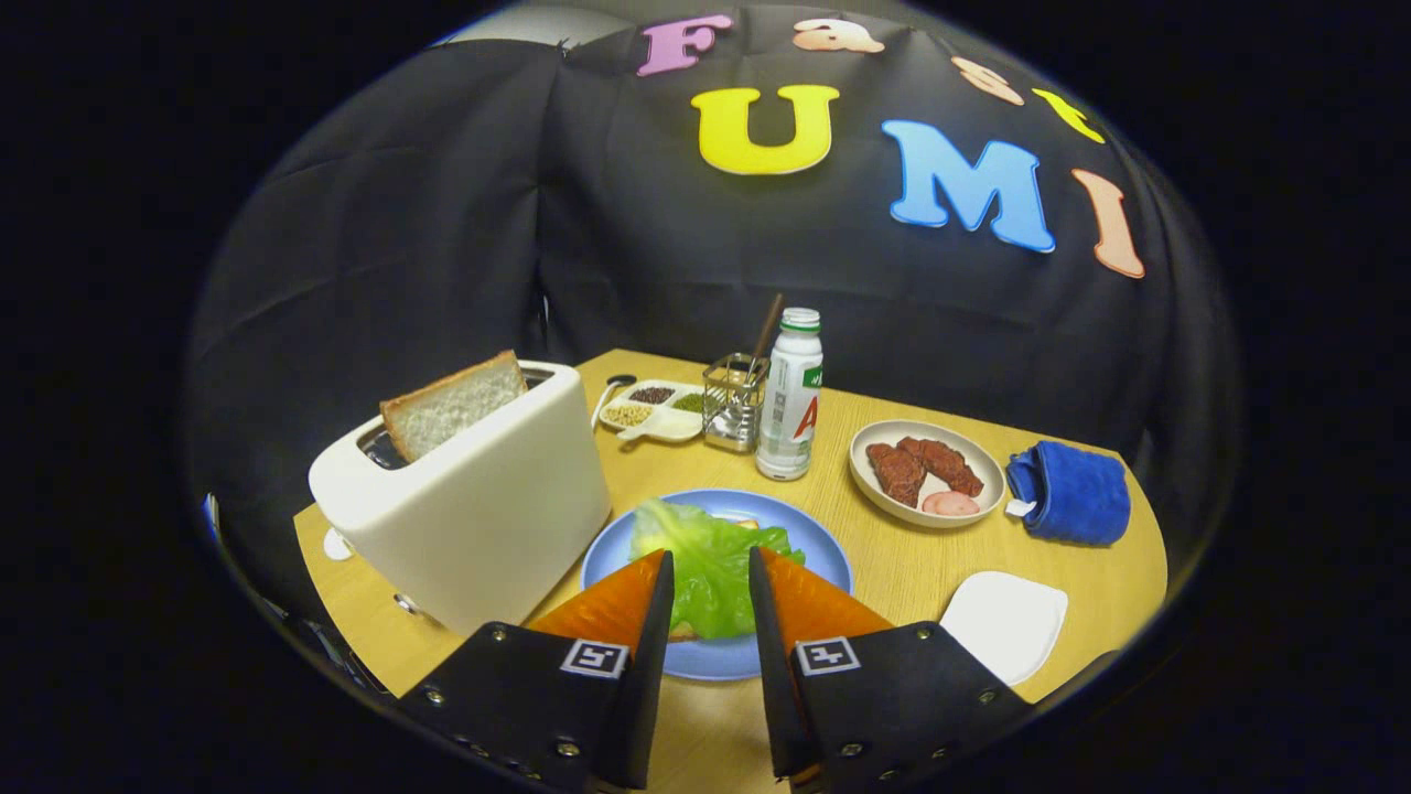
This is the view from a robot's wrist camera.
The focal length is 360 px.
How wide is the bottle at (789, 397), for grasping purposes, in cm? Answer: The bottle at (789, 397): about 5.8 cm.
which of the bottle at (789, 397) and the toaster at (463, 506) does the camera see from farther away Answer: the bottle
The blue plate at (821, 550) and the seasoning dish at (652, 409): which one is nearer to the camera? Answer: The blue plate.
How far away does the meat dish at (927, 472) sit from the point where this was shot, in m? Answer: About 0.385 m from the camera.
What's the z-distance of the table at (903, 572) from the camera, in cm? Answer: Approximately 26.2 cm.
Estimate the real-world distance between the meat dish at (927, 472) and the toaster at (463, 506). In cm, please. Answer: roughly 47.3 cm
